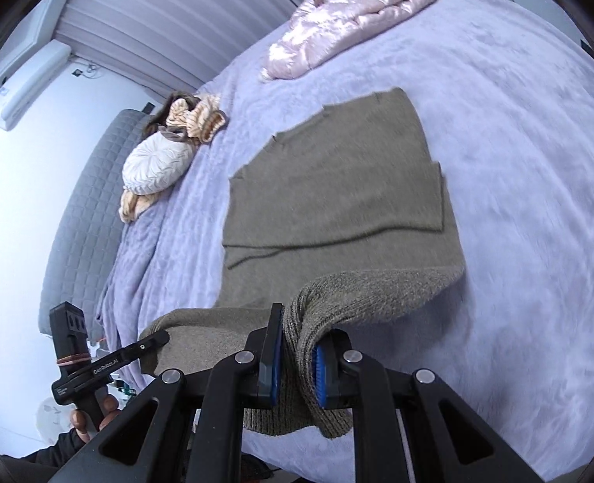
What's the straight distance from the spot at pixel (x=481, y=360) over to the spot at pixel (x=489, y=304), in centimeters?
5.4 cm

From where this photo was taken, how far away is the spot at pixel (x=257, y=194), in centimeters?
About 45.5 cm.

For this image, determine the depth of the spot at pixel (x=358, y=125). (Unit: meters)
The spot at pixel (x=358, y=125) sits about 0.346 m away.

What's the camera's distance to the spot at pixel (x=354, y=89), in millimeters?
Roughly 380 mm.

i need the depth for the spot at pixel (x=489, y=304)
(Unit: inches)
Maybe 6.6 in.

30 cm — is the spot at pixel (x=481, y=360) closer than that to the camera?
yes

